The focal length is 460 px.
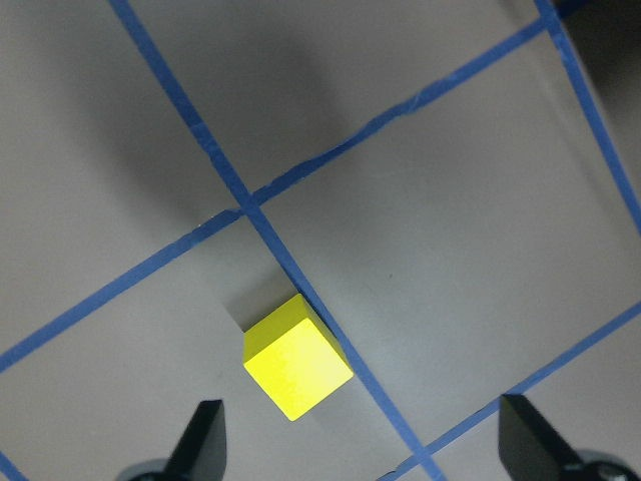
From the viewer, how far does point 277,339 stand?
0.276 metres

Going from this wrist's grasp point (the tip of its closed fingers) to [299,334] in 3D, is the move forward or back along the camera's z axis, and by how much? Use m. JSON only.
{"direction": "forward", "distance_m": 0.117}

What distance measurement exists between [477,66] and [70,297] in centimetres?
31.0

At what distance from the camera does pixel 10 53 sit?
0.271m

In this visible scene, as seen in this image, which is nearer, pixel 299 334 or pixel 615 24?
pixel 299 334

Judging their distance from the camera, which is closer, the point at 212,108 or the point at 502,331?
the point at 212,108

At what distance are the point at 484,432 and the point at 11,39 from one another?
0.422m

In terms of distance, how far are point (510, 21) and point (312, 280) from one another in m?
0.220

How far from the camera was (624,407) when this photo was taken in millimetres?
382

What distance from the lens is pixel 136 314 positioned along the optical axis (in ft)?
1.019

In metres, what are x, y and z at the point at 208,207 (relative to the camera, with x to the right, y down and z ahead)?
(-0.075, -0.023, 0.305)

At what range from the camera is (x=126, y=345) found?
0.313 meters

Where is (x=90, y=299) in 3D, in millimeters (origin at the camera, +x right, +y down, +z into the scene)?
(-152, 37, 304)

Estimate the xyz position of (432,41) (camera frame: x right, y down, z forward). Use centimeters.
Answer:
(7.2, -13.3, 30.7)

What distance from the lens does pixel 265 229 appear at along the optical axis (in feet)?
1.028

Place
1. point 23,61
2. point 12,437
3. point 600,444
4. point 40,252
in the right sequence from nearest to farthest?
point 23,61
point 40,252
point 12,437
point 600,444

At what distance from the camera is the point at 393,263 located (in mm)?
331

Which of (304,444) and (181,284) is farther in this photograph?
(304,444)

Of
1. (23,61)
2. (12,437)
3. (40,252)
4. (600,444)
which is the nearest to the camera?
(23,61)

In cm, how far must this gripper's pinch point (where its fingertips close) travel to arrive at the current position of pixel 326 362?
12.4

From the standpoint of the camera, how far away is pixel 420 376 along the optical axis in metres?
0.351

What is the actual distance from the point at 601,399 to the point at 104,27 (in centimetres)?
45.1

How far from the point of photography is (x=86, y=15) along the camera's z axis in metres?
0.273

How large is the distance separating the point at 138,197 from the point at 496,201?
9.64 inches

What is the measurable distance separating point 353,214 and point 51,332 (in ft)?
0.702

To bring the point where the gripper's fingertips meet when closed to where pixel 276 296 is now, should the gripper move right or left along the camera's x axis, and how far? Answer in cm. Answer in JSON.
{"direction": "left", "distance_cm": 4.5}

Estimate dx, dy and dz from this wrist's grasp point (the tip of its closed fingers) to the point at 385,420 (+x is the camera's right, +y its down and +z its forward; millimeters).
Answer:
(35, 78, 192)
